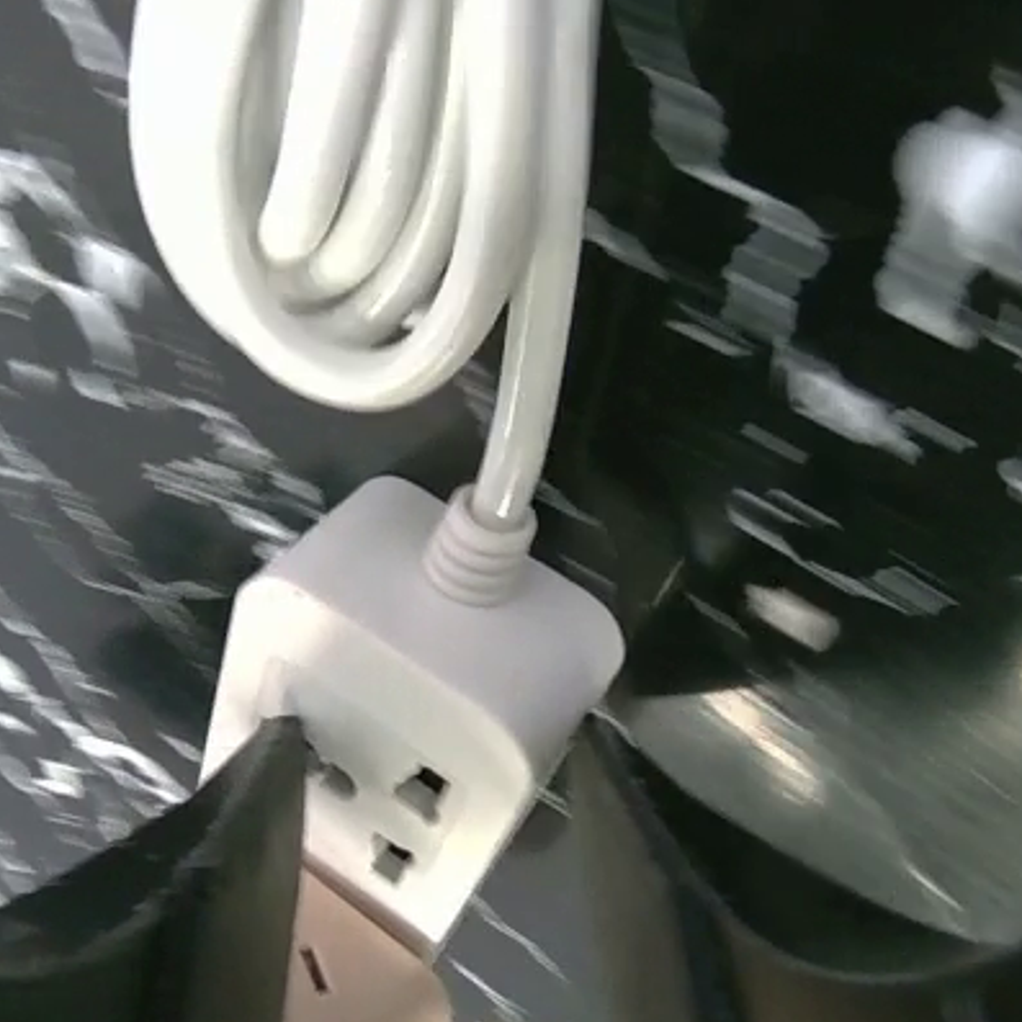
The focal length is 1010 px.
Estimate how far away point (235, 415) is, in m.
0.165
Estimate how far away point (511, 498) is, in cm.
12.3
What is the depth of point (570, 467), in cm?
13.8
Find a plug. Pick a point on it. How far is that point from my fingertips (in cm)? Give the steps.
Where the fingertips would meet: pixel (441, 745), depth ≈ 14.9 cm
Plug: pixel (438, 704), depth ≈ 12.5 cm
Ahead = object depth − fingertip depth = 12.5 − 14.9 = -2.4 cm
Right of the fingertips ≈ 0.0 cm
Down from the fingertips ≈ -0.8 cm
Straight-line distance = √(ahead² + right² + down²) = √((-2.4)² + 0.0² + (-0.8)²) = 2.5 cm
